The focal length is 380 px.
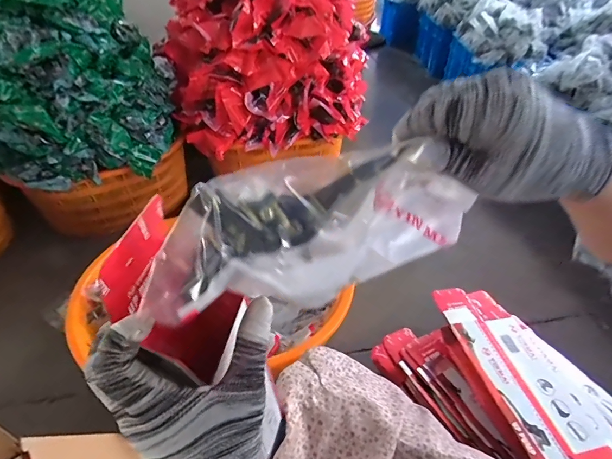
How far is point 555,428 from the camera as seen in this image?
24.18 inches

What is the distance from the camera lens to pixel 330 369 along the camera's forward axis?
53.0 cm

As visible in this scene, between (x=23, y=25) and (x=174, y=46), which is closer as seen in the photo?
(x=23, y=25)

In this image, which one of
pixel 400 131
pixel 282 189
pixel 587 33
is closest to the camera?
pixel 282 189

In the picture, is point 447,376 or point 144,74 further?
point 144,74

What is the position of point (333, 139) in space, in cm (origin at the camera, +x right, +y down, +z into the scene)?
(9.1, -29.7, 125.7)

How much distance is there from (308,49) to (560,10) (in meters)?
1.532

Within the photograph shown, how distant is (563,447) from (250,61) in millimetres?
1091

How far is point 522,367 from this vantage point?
2.279 ft

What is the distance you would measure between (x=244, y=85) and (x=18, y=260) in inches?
40.56

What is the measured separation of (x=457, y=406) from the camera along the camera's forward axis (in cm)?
70.1

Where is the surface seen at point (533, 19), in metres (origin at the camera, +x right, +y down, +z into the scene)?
(1.012, -0.932, 1.690)

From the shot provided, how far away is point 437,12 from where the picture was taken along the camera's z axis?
2.368 m

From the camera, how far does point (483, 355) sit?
0.701 meters

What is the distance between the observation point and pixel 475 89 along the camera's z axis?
0.224 metres

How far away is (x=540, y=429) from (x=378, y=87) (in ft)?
7.898

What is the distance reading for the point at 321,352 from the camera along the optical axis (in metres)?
0.550

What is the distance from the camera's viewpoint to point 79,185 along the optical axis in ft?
3.615

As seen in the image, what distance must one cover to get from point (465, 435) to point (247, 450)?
0.582 metres

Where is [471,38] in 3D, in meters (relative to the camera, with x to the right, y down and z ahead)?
(0.795, -0.918, 1.824)

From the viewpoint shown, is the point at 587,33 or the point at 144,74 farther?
the point at 587,33

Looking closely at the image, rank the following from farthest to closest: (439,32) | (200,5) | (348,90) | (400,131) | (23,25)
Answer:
(439,32) > (348,90) > (200,5) > (23,25) > (400,131)

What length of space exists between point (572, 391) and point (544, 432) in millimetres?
127
